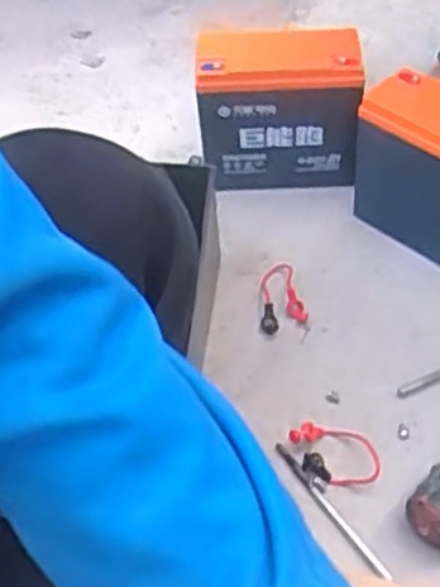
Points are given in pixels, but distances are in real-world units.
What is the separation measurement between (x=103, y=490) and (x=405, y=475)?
1.624 ft

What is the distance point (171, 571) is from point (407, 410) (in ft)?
1.725

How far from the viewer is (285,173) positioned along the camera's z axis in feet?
3.330

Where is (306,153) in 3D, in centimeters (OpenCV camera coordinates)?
(10.4, -16.6, 98.6)

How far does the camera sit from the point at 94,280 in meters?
0.312

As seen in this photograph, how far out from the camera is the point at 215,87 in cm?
91.3

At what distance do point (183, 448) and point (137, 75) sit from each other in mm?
979

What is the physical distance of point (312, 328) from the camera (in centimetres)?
88.3

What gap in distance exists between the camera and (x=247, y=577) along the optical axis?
1.055ft

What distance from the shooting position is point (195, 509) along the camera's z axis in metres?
0.318

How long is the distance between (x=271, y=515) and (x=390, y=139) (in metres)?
0.619

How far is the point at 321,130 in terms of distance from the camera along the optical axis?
0.951 meters

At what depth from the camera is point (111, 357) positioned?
314 mm

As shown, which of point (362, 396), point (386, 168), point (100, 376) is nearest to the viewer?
point (100, 376)

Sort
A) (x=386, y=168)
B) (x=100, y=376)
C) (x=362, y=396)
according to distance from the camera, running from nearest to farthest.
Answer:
(x=100, y=376)
(x=362, y=396)
(x=386, y=168)

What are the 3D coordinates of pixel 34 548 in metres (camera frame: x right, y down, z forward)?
(-0.078, 0.108, 0.357)

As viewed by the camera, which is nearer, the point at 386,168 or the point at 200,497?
the point at 200,497

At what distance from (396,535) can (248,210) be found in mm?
434

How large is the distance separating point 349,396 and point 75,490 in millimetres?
546

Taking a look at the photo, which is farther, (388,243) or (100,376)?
(388,243)

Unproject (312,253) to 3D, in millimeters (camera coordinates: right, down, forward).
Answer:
(107, -45, 947)

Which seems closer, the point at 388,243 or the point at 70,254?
the point at 70,254

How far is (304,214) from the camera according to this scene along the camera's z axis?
100.0 centimetres
